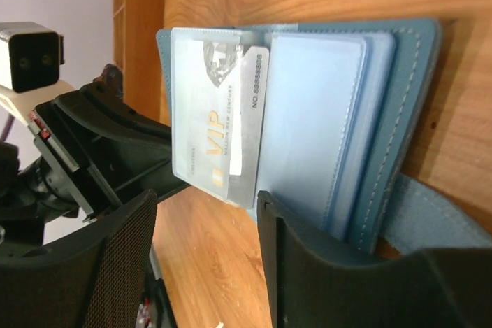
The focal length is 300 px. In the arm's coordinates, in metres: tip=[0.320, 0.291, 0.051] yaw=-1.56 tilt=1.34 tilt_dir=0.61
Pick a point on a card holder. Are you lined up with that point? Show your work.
Card holder: at (416, 32)
Where the gripper would land if lowered vertically: (268, 196)
Gap right in the image ~ 0.090 m
Gap up in the image ~ 0.048 m
Image right, in the arm's axes = (cos(yaw), sin(yaw)) = (cos(-1.56), sin(-1.56)) = (0.011, -1.000)
Image up, in the arm's axes = (-sin(yaw), cos(yaw)) = (1.000, 0.011)
Move = gap right * image right + gap up * image up = 0.090 * (0.011, -1.000) + 0.048 * (1.000, 0.011) = (0.049, -0.089) m
Goal = tip + move = (0.320, 0.291) + (0.049, -0.089) = (0.369, 0.202) m
Length of the move = sqrt(0.049**2 + (-0.089)**2) = 0.102 m
Lined up (within 0.02 m)? 0.102 >= 0.02, so no
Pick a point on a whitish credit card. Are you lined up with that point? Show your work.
Whitish credit card: at (220, 69)
Where the gripper would land if lowered vertically: (268, 196)
Gap right in the image ~ 0.001 m
Gap up in the image ~ 0.066 m
Image right, in the arm's axes = (cos(yaw), sin(yaw)) = (cos(-1.56), sin(-1.56)) = (0.011, -1.000)
Image up, in the arm's axes = (-sin(yaw), cos(yaw)) = (1.000, 0.011)
Move = gap right * image right + gap up * image up = 0.001 * (0.011, -1.000) + 0.066 * (1.000, 0.011) = (0.066, 0.000) m
Goal = tip + move = (0.320, 0.291) + (0.066, 0.000) = (0.386, 0.291) m
Length of the move = sqrt(0.066**2 + 0.000**2) = 0.066 m
Lined up (within 0.02 m)? 0.066 >= 0.02, so no
